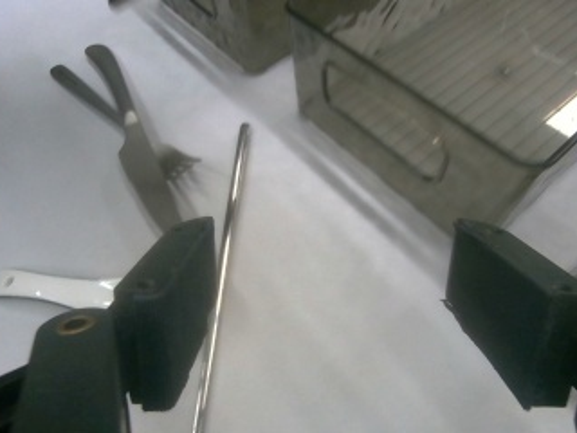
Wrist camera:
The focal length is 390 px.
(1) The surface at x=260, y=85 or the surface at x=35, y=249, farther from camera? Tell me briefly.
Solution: Looks like the surface at x=260, y=85.
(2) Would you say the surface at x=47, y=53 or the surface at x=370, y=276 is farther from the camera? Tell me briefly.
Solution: Farther: the surface at x=47, y=53
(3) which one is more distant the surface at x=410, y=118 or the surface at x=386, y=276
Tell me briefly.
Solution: the surface at x=386, y=276
